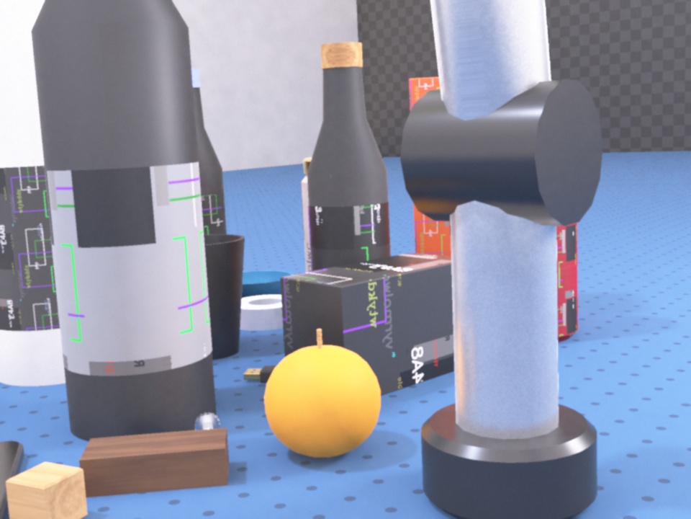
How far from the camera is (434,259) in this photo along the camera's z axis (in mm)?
613

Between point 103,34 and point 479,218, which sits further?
point 103,34

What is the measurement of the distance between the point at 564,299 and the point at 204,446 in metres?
0.337

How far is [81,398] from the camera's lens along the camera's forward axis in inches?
19.63

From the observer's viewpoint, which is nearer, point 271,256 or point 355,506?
point 355,506

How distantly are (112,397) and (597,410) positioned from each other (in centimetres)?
28.0

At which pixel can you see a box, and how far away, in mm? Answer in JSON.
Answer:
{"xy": [377, 315], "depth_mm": 551}

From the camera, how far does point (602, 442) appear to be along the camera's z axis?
0.463 metres

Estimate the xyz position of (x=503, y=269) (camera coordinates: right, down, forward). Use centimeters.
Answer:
(6.6, 0.4, 36.6)

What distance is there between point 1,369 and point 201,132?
0.951 ft

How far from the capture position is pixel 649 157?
3352 millimetres

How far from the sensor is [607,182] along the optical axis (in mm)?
2238

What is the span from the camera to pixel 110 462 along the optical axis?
1.383ft

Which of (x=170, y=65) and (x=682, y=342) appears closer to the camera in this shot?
(x=170, y=65)

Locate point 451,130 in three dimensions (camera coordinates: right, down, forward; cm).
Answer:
(4.4, -5.4, 36.3)

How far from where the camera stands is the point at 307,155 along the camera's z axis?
439.2cm

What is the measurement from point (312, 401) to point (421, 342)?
0.532 ft

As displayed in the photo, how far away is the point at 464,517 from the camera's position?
1.227ft
